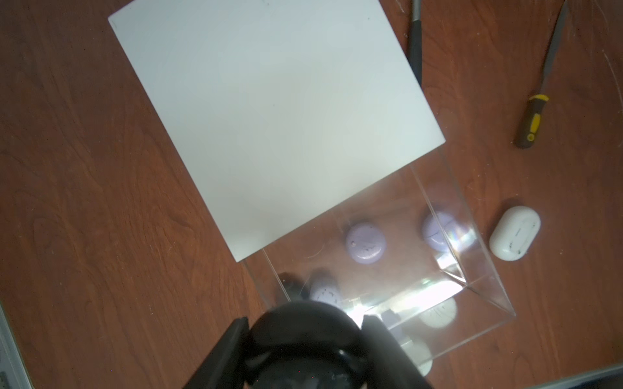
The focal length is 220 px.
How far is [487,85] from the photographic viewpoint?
277 millimetres

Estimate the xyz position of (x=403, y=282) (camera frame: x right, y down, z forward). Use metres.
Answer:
(0.129, 0.108, 0.294)

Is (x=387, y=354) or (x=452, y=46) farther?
(x=452, y=46)

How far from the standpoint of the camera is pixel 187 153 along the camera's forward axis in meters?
0.143

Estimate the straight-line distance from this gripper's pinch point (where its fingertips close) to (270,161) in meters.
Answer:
0.090

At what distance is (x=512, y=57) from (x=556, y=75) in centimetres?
6.0

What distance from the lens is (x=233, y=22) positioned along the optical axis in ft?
0.463

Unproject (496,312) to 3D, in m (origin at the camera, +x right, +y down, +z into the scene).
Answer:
(0.256, 0.147, 0.294)

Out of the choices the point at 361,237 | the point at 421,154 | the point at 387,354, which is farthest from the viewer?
the point at 361,237

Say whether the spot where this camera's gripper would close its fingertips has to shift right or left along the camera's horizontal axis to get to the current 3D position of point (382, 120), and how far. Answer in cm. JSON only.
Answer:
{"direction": "right", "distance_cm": 4.9}

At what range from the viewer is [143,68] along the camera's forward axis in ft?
0.462

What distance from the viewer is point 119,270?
0.975 feet

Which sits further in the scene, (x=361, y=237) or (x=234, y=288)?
(x=234, y=288)

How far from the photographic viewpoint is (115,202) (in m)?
0.292

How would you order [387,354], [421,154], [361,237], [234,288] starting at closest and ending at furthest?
[387,354] → [421,154] → [361,237] → [234,288]

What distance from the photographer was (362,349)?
0.072 m

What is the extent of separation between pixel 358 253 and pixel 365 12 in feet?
0.726

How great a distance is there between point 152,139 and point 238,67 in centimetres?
21.6

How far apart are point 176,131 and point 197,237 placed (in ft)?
0.614

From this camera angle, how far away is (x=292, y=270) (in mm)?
294

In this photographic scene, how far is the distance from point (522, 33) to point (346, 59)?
0.966 feet

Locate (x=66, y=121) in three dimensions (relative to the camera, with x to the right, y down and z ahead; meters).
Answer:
(-0.318, -0.094, 0.286)

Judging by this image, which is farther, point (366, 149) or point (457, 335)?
point (457, 335)

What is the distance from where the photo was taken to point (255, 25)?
0.142m

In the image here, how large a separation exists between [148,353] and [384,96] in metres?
0.415

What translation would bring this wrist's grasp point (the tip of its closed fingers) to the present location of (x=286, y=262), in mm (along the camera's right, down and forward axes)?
(-28, 32, 198)

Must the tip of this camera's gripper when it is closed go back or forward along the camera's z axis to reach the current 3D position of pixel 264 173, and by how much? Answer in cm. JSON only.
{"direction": "forward", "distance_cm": 4.7}
